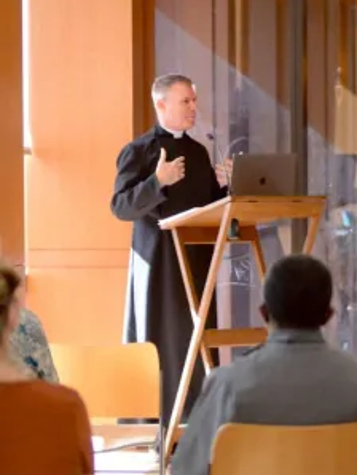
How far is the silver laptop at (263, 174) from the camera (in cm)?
975.1
